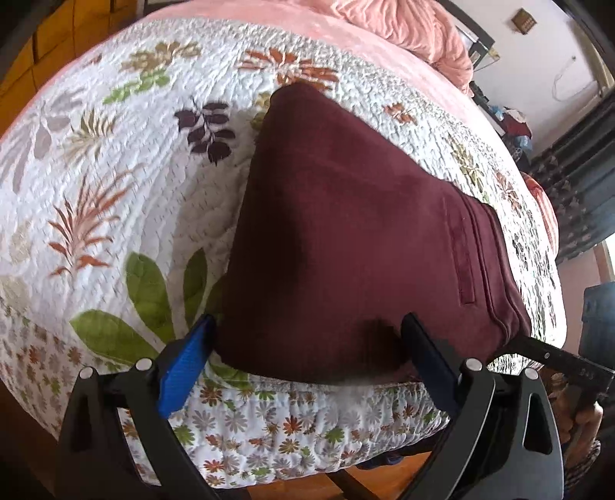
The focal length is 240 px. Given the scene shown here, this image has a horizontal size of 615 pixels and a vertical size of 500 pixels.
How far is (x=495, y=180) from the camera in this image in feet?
1.413

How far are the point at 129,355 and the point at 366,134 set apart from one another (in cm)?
23.3

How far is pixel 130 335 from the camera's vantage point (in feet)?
0.355

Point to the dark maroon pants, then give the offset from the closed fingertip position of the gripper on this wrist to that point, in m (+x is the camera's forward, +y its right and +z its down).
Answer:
(357,237), offset (-0.002, 0.027, -0.043)

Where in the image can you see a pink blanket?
[407,27]

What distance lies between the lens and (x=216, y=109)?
7.64 inches

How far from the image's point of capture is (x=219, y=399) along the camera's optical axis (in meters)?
0.113

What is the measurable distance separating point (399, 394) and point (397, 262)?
0.361 ft

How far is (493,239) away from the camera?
199 mm

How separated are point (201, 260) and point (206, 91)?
0.648 ft

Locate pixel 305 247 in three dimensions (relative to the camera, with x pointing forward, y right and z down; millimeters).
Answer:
(114, -2, -3)

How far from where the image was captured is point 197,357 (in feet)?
0.283

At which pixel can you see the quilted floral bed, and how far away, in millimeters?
[116, 185], 136 millimeters

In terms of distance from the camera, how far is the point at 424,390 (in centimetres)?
16.3

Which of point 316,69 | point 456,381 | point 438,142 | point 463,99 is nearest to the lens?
point 456,381

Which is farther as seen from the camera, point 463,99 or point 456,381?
point 463,99

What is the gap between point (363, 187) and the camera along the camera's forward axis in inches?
5.71

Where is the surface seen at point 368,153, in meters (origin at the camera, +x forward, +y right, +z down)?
(0.162, 0.044, -0.075)

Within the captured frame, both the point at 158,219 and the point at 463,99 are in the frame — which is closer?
the point at 158,219

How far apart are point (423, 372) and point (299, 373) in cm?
5.7
